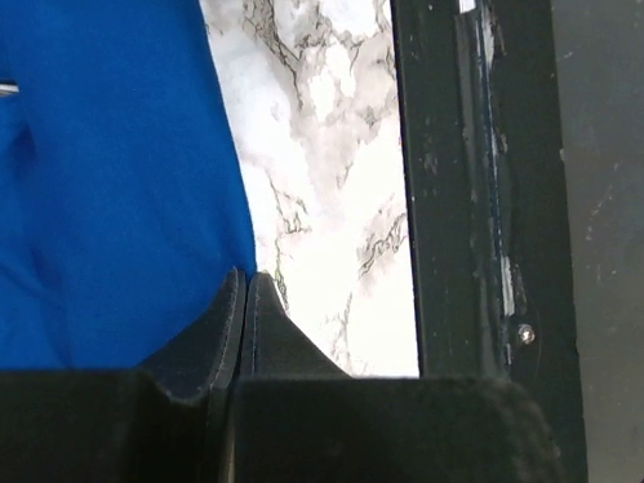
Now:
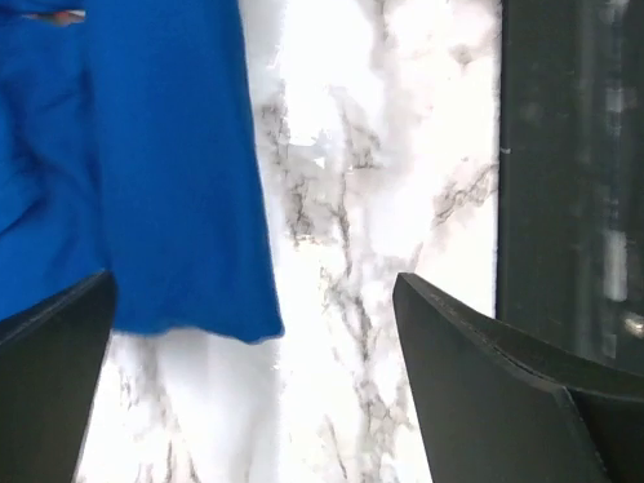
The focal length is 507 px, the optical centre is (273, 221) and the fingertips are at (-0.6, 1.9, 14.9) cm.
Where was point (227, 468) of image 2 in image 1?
out of view
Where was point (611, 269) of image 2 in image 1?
[502, 289]
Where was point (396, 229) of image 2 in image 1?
[328, 284]
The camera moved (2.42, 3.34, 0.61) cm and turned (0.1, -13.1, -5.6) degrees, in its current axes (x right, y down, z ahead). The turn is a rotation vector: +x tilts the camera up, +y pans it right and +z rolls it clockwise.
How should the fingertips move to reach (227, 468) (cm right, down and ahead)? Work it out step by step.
Match in image 1: out of view, so can't triangulate
Depth ≈ 22.5 cm
Right of the camera = (x - centre x) · depth / focal length = (227 - 273) · 22.5 / 507 = -2.0 cm
Down from the camera = (y - centre y) · depth / focal length = (468 - 221) · 22.5 / 507 = 11.0 cm
Offset = (right, down, depth) - fingertips = (-2.0, 11.0, 22.5) - (-0.6, 1.9, 14.9) = (-1.4, 9.1, 7.6) cm
Between the fingers? no
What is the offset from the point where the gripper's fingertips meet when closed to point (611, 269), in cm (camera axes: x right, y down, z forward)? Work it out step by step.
Match in image 1: (502, 289)
Lens distortion: small
With the camera's turn undone = (502, 289) rotated by (-0.1, 13.1, 5.6) degrees = (651, 331)
Parallax in y = 331 - 269 = 62 px
Pixels from centre = 331 - 221 = 110 px
Depth = (focal length · move down - pixels from centre · move ahead) / parallax = (507 · 3.34 - 110 · 0.61) / 62 = (1693.38 - 67.1) / 62 = 1626.28 / 62 = 26.2 cm
Right of the camera ≈ 17.7 cm
Down from the camera ≈ 2.5 cm
Offset = (right, down, depth) - fingertips = (17.7, 2.5, 26.2) - (-0.6, 1.9, 14.9) = (18.3, 0.6, 11.3) cm
Between the fingers? no
